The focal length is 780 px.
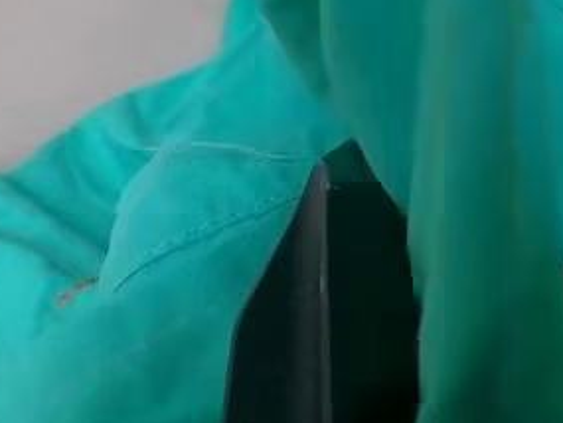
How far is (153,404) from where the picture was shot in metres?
0.102

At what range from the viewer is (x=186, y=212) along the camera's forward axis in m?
0.119

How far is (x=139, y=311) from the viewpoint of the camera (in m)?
0.108

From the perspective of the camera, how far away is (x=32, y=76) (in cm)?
21.8

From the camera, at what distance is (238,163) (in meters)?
0.121

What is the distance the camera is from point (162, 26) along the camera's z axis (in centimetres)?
21.7

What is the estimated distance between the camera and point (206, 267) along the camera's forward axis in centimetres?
10.8

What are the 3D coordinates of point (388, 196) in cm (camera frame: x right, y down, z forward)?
(1.0, -0.1, 7.0)

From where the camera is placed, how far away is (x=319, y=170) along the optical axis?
0.236 feet

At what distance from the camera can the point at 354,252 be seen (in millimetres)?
67

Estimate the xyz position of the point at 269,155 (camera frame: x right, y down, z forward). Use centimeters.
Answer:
(-0.2, -0.9, 11.7)

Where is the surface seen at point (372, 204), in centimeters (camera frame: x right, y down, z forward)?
(0.8, -0.1, 6.9)
